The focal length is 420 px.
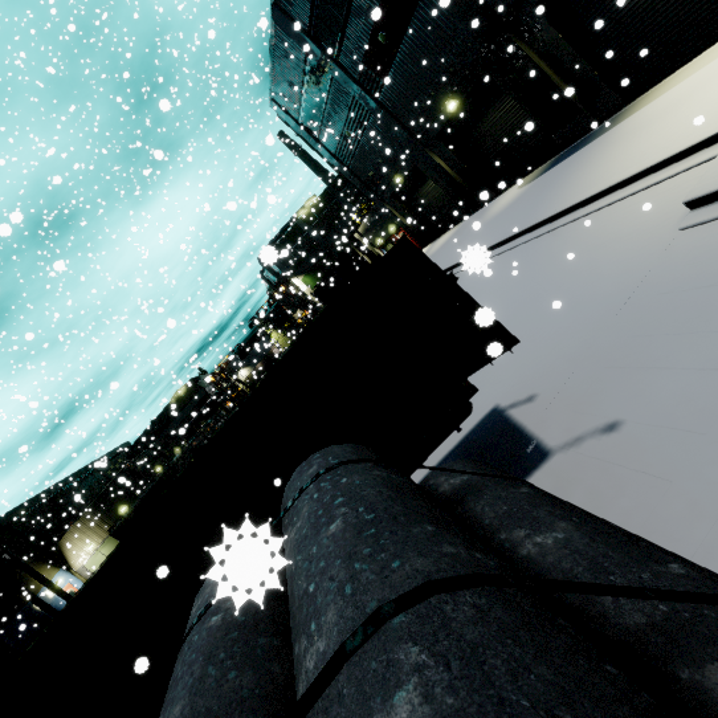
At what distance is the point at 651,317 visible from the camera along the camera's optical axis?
6.33 m

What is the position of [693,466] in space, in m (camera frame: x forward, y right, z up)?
(4.29, 3.19, -1.03)

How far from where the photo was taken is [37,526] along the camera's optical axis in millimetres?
31998

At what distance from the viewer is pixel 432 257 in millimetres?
25291

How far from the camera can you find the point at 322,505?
197 cm

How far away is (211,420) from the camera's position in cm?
2307

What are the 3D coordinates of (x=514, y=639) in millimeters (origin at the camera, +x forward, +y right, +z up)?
(923, 322, -585)

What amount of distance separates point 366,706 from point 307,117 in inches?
1261

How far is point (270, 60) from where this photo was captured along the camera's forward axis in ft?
80.7

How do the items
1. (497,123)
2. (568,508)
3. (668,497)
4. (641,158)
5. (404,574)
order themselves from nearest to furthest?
1. (404,574)
2. (568,508)
3. (668,497)
4. (641,158)
5. (497,123)

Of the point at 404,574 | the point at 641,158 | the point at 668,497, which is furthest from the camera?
the point at 641,158

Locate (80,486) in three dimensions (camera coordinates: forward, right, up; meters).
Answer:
(40.54, -27.61, -12.60)

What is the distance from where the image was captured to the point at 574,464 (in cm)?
552

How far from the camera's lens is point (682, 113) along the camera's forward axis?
9955 millimetres

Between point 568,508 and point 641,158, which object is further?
point 641,158

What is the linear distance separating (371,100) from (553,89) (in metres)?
9.88

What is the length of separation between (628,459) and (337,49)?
75.9 feet

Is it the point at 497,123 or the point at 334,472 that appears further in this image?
the point at 497,123

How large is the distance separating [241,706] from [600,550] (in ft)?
4.78

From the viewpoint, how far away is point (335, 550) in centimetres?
154

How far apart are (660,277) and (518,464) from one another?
3.66 metres

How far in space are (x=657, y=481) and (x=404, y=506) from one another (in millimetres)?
3996
